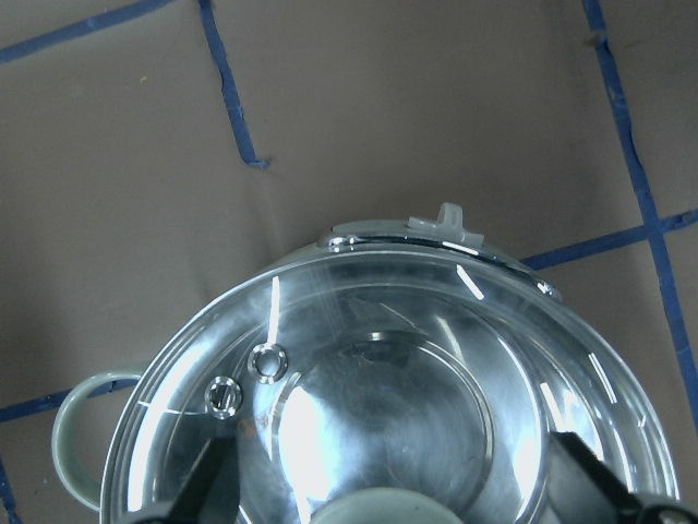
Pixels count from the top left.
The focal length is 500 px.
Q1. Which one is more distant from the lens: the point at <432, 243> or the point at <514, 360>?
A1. It's the point at <514, 360>.

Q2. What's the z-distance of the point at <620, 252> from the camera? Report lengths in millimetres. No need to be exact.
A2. About 330 mm from the camera.

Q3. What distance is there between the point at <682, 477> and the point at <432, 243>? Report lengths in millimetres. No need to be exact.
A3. It comes to 270 mm.

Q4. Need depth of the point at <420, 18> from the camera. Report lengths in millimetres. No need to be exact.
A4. It's about 327 mm away.

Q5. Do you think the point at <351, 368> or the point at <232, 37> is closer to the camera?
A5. The point at <351, 368>.

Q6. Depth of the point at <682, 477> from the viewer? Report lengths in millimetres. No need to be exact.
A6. Estimated at 337 mm.

